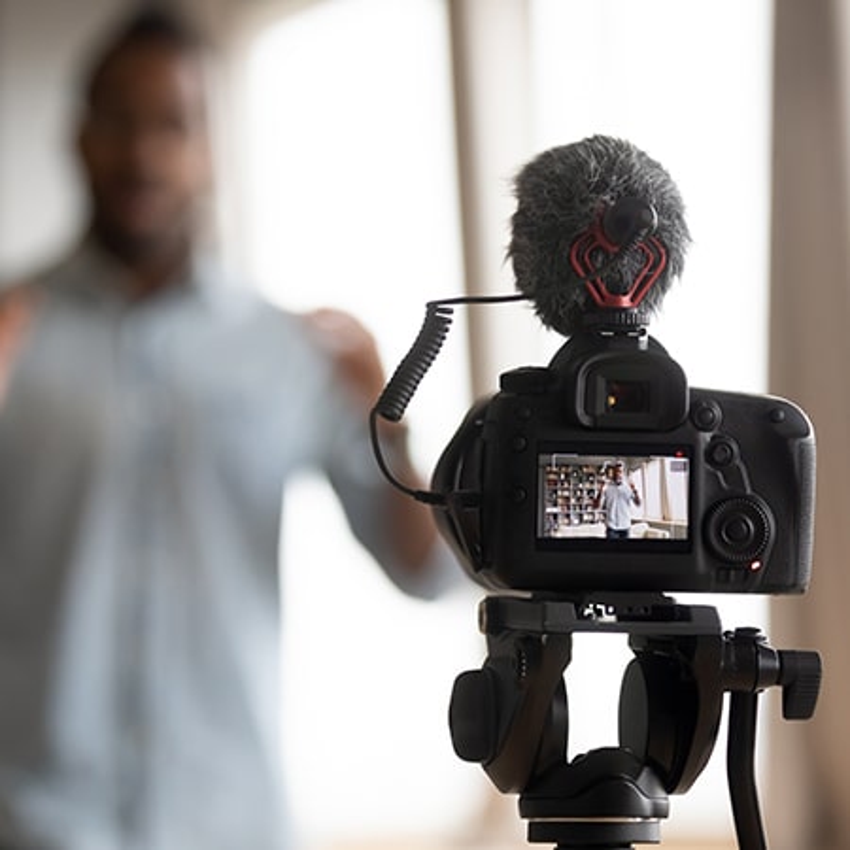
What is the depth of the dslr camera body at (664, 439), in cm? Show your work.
Edges: (434, 470), (816, 470)
Physical span: about 16.3 cm
Span in pixels = 816 - 434 = 382 px
Focal length: about 3240 px
Distance = focal length * physical span / span in pixels = 3240 * 16.3 / 382 = 138.3 cm
